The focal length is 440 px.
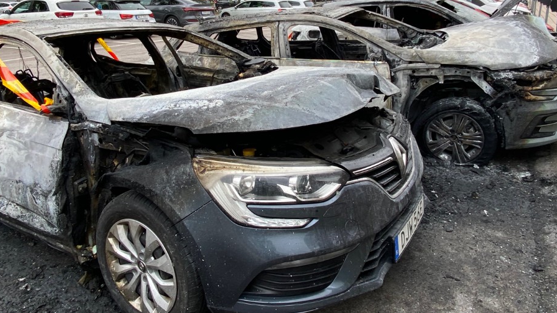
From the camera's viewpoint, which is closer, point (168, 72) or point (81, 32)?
point (81, 32)

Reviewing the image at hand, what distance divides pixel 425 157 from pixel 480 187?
2.39 ft

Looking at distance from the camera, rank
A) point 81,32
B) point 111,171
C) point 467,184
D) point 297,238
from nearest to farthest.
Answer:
point 297,238 < point 111,171 < point 81,32 < point 467,184

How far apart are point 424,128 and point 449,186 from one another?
74 centimetres

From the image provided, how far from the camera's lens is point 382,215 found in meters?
2.14

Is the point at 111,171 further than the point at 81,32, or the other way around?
the point at 81,32

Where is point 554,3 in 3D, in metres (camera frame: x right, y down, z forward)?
(5.06, -2.81, 8.18)

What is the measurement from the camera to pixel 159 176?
2.10 metres

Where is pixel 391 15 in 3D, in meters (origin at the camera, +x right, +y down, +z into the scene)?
(1.88, -2.35, 7.41)

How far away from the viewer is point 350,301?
253 centimetres

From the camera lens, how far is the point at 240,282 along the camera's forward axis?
6.32 feet

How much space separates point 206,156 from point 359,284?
37.1 inches

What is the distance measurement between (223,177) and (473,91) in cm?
336

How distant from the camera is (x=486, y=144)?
424 cm

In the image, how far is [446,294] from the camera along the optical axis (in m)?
2.55

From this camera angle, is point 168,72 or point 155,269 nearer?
point 155,269

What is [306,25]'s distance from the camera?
16.7ft

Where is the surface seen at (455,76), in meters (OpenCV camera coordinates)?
(1.72, -0.78, 4.32)

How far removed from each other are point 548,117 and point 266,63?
2.66 m

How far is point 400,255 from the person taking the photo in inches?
90.7

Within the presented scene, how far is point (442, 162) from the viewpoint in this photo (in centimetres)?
448

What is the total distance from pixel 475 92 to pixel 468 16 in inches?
140

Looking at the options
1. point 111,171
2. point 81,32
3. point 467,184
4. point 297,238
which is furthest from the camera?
point 467,184
